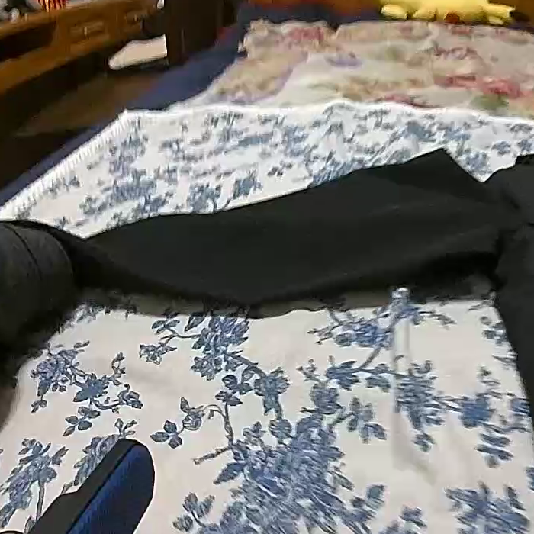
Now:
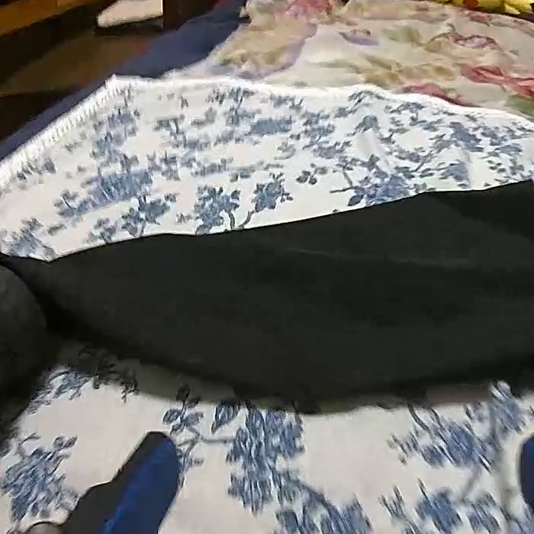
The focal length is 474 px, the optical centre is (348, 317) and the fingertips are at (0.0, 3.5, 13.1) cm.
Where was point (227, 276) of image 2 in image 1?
[204, 234]
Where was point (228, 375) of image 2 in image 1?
[201, 292]
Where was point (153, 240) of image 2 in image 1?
[153, 218]
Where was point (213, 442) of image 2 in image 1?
[185, 337]
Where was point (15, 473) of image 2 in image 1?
[43, 365]
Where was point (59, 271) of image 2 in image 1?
[84, 237]
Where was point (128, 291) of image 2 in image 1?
[134, 247]
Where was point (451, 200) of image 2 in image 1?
[382, 172]
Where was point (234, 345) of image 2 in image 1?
[204, 274]
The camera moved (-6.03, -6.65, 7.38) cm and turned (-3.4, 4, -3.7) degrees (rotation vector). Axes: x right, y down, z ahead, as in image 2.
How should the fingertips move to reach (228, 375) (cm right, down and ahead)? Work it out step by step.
In image 1: (201, 292)
Lens distortion: small
With the camera's turn undone = (201, 292) rotated by (3.4, -4, 3.7) degrees = (166, 252)
Parallax in y = 252 − 375 = -123 px
Pixels from centre = 252 − 317 = -65 px
Depth = (focal length × move down − pixels from centre × move ahead) ÷ parallax = (474 × (-6.65) − (-65) × 7.38) ÷ (-123) = (-3152.1 − (-479.7)) ÷ (-123) = -2672.4 ÷ (-123) = 21.7 cm
Right of the camera ≈ -5.7 cm
Down from the camera ≈ 2.7 cm
From the fingertips = (right, down, depth) − fingertips = (-5.7, 2.7, 21.7) − (0.0, 3.5, 13.1) = (-5.7, -0.8, 8.6) cm
Between the fingers? no
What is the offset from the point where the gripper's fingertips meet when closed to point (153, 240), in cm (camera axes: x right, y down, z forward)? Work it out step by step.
In image 1: (153, 218)
Lens distortion: too large to triangulate
Depth by eye ≈ 26.6 cm
Right of the camera ≈ -11.7 cm
Down from the camera ≈ -4.6 cm
From the fingertips = (right, down, depth) − fingertips = (-11.7, -4.6, 26.6) − (0.0, 3.5, 13.1) = (-11.7, -8.1, 13.5) cm
Between the fingers? no
